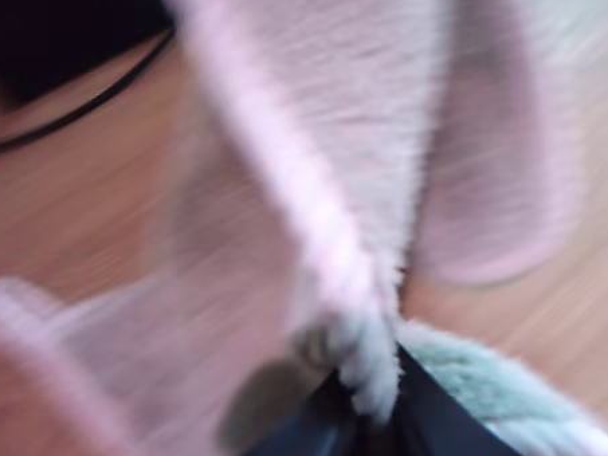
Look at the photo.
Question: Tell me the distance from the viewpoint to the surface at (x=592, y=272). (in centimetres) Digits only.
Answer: 23.8

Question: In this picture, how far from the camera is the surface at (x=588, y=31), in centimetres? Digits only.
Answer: 32.2

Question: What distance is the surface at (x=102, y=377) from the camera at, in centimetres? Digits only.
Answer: 24.7

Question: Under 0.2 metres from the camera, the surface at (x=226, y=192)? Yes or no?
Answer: No.

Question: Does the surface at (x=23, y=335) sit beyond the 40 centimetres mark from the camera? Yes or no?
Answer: No.

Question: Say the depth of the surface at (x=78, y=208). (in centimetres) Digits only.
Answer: 30.1

